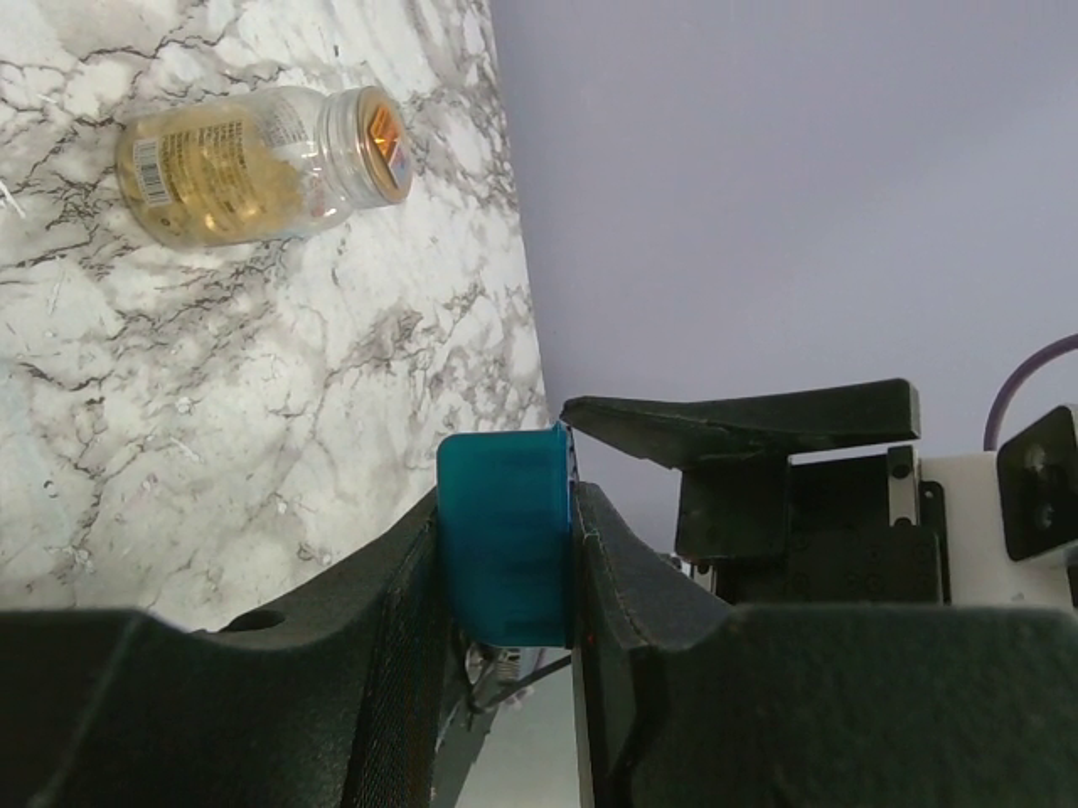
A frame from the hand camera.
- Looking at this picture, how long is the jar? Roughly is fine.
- 4 inches
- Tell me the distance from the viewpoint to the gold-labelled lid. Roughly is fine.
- 9 inches
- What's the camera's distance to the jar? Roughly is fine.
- 9 inches
